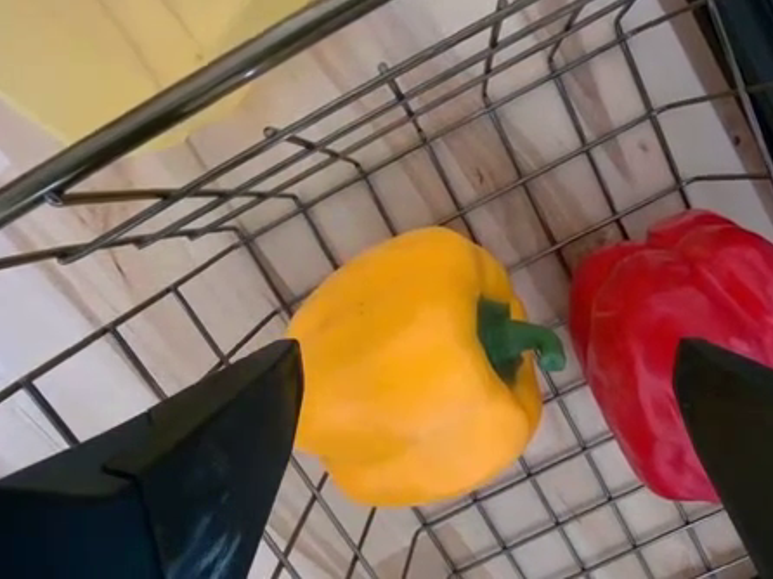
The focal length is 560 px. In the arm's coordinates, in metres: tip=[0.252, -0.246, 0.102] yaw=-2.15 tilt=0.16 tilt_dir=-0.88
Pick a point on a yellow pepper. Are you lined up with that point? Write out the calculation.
Yellow pepper: pixel (416, 337)
Going straight down, the gripper lands at: (474, 317)
Gap right in the picture ≈ -0.014 m
Gap up in the picture ≈ -0.003 m
Picture right, in the arm's axes = (cos(yaw), sin(yaw)) = (cos(-2.15), sin(-2.15)) = (-0.547, -0.837)
Picture up, in the arm's axes = (-sin(yaw), cos(yaw)) = (0.837, -0.547)
Move = gap right × picture right + gap up × picture up = -0.014 × (-0.547, -0.837) + (-0.003) × (0.837, -0.547) = (0.005, 0.013) m
Target = tip + move = (0.252, -0.246) + (0.005, 0.013) = (0.257, -0.233) m
Length of the move = √(0.005² + 0.013²) = 0.014 m
Lined up (within 0.02 m)? 0.014 < 0.02, so yes
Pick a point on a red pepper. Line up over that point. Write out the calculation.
Red pepper: pixel (704, 283)
Going straight down, the gripper lands at: (474, 317)
Gap right in the picture ≈ 0.063 m
Gap up in the picture ≈ 0.006 m
Picture right, in the arm's axes = (cos(yaw), sin(yaw)) = (cos(-2.15), sin(-2.15)) = (-0.547, -0.837)
Picture up, in the arm's axes = (-sin(yaw), cos(yaw)) = (0.837, -0.547)
Move = gap right × picture right + gap up × picture up = 0.063 × (-0.547, -0.837) + 0.006 × (0.837, -0.547) = (-0.029, -0.056) m
Target = tip + move = (0.252, -0.246) + (-0.029, -0.056) = (0.223, -0.302) m
Length of the move = √((-0.029)² + (-0.056)²) = 0.063 m
Lined up before moving (within 0.02 m)? 0.063 ≥ 0.02, so no
